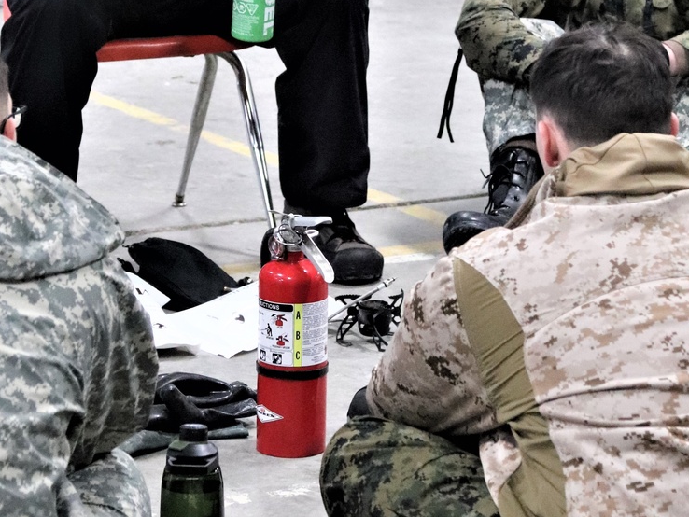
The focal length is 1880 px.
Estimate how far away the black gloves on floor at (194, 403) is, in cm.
372.3
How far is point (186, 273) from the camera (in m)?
4.344
